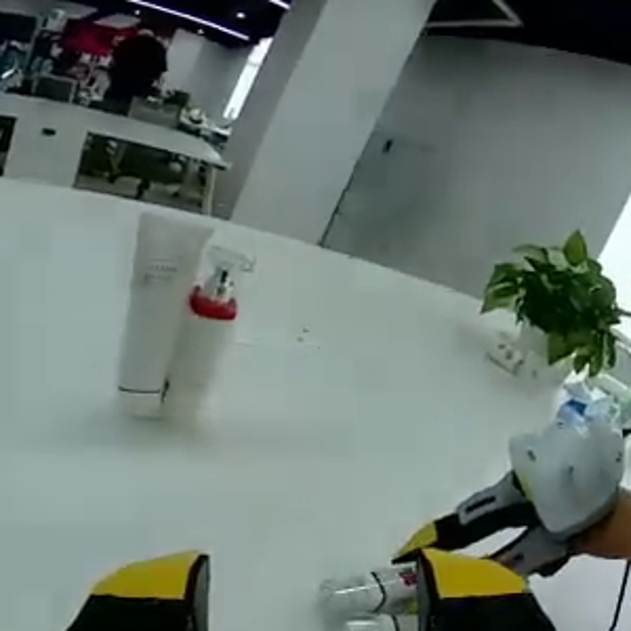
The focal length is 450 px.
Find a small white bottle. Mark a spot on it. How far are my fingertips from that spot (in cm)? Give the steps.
Where the fingertips would meet: pixel (297, 523), depth ≈ 12.4 cm
Small white bottle: pixel (213, 303), depth ≈ 34.9 cm
Ahead = object depth - fingertip depth = 34.9 - 12.4 = 22.5 cm
Right of the fingertips ≈ -7.2 cm
Down from the fingertips ≈ -8.9 cm
Straight-line distance = sqrt(ahead^2 + right^2 + down^2) = sqrt(22.5^2 + (-7.2)^2 + (-8.9)^2) = 25.2 cm
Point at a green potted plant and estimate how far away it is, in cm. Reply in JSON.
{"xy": [560, 293], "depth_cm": 87.8}
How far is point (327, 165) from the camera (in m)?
2.702
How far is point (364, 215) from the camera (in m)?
3.503
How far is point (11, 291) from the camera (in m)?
0.454
